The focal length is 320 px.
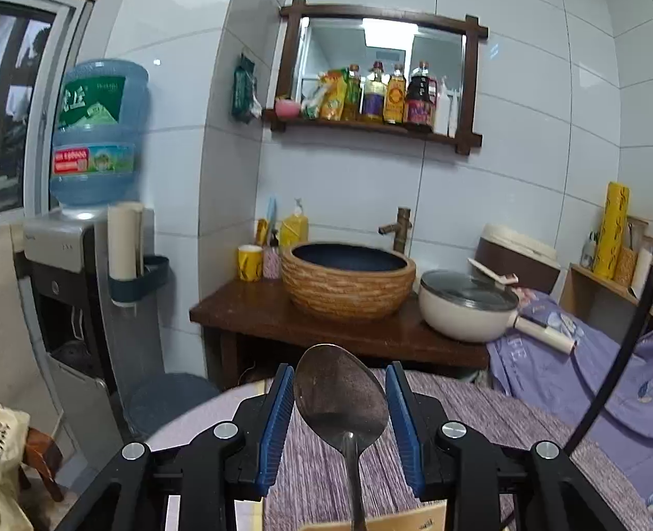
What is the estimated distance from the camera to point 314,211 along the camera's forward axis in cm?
115.2

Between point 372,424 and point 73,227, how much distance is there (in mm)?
760

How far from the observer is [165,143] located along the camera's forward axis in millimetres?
761

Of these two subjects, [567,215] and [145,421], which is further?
[567,215]

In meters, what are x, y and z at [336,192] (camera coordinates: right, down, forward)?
(0.035, -0.262, 1.123)

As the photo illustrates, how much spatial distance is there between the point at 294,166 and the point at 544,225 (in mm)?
981

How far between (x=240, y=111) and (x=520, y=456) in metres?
0.96

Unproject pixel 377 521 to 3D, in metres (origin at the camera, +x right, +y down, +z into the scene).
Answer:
(0.032, 0.169, 0.159)

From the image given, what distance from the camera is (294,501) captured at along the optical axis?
0.986 feet

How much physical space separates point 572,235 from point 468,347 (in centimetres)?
76.4

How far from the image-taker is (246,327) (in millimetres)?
780

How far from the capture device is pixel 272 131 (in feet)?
3.61

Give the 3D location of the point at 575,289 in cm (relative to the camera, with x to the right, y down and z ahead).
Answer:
(101.8, 7.9, 101.3)

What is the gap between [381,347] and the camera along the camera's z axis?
0.72m

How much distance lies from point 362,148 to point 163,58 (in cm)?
73.7

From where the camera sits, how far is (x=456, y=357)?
70.1cm

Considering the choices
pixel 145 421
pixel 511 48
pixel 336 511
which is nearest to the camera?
pixel 336 511

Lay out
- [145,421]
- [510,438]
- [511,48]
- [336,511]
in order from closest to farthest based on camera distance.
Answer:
[336,511] → [510,438] → [145,421] → [511,48]

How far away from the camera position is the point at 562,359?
60.3 centimetres

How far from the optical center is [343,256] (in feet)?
3.47

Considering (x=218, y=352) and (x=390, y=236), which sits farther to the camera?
(x=390, y=236)

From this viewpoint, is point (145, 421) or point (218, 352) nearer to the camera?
point (145, 421)

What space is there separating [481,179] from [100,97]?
120.4cm
